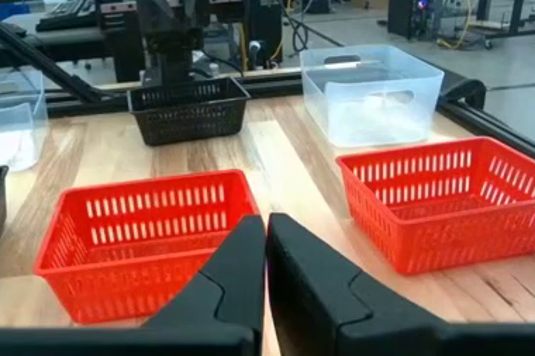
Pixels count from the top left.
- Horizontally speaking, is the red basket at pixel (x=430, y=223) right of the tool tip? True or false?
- true
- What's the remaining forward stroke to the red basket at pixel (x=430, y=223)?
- About 18.1 centimetres, forward only.
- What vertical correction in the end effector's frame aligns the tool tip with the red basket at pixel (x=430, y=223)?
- Move the gripper 9.5 centimetres down.
